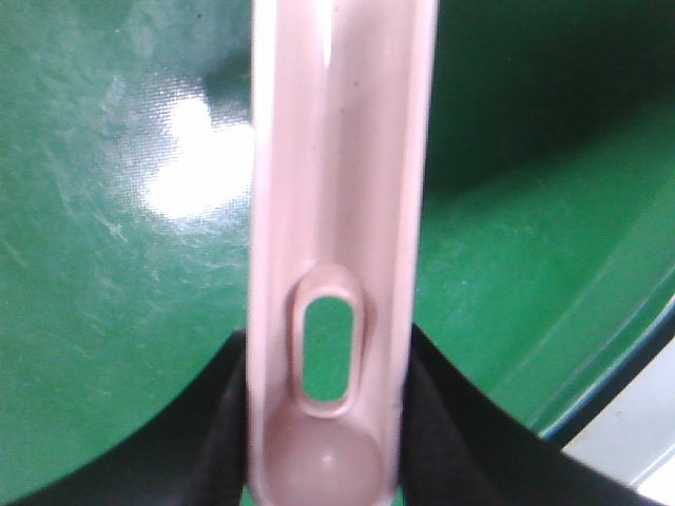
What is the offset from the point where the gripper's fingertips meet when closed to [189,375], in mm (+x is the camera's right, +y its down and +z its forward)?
(-56, 30, 96)

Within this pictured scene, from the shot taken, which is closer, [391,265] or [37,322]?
[391,265]

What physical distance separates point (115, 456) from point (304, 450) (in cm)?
4.3

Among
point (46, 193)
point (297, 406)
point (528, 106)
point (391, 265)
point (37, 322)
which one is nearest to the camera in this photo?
point (297, 406)

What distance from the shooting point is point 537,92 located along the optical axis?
161mm

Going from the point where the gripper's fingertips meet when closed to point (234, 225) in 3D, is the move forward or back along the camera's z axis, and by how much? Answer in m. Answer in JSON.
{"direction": "forward", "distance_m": 0.065}

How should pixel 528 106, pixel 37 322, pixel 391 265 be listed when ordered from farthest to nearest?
1. pixel 37 322
2. pixel 528 106
3. pixel 391 265

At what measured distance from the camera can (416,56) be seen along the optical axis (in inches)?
3.96

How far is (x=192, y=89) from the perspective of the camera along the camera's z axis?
0.164 meters

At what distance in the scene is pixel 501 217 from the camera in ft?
0.587

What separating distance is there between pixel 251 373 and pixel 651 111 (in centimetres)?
14.6

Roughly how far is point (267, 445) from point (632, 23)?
15.2cm

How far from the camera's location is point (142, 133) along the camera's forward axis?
171 mm

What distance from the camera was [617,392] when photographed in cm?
19.9

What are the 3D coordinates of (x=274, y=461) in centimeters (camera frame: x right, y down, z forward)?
(-0.9, 4.5, 10.3)

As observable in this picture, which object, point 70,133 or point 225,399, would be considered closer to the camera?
point 225,399

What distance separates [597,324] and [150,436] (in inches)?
6.98

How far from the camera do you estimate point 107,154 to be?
0.575 feet

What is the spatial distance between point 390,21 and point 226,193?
0.294 ft

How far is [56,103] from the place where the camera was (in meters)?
0.169

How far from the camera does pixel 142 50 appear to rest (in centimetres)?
15.9

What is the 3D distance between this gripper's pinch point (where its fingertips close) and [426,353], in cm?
3.0

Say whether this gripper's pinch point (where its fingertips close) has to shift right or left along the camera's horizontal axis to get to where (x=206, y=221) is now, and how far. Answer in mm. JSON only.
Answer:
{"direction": "left", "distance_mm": 42}

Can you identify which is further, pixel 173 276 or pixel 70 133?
pixel 173 276

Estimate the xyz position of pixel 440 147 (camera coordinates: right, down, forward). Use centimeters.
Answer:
(3.8, -2.8, 17.0)

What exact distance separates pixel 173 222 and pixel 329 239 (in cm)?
8.5

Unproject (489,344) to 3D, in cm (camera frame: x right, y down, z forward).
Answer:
(6.5, 4.4, 20.4)
